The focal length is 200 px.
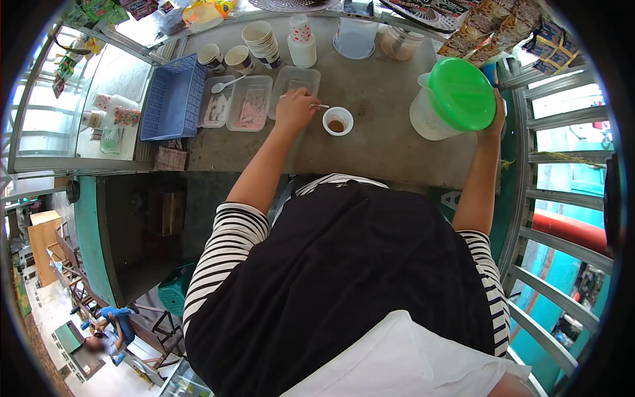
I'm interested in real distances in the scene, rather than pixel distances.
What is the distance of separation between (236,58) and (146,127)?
38.0 cm

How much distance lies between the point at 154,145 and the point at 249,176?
0.486 m

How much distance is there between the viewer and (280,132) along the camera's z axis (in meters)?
0.403

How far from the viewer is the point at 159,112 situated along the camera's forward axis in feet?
1.734

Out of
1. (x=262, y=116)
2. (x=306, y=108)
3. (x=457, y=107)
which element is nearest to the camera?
(x=457, y=107)

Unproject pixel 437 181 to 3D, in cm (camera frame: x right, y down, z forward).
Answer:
(38.4, -6.9, 51.8)

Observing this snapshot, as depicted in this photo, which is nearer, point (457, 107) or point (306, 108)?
point (457, 107)

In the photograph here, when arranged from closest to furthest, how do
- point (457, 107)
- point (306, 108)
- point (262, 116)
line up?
point (457, 107), point (306, 108), point (262, 116)

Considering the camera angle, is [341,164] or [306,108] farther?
[341,164]

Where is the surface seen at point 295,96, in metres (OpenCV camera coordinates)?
(-0.031, -0.249, 0.419)

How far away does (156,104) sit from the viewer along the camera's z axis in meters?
0.501

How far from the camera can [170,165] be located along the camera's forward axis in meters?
0.544

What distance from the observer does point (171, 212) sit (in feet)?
4.227

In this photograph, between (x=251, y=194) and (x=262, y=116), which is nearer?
(x=251, y=194)

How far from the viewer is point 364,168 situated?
1.759ft

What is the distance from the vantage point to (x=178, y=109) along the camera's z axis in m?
0.573

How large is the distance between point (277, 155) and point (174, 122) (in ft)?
1.579

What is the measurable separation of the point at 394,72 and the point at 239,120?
494 mm

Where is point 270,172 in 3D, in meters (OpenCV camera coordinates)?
(-0.078, -0.064, 0.392)

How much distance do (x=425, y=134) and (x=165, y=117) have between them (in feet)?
2.735

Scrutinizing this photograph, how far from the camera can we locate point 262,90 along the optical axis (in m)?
0.522

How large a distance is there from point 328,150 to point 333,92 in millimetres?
173

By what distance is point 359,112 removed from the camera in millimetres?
514
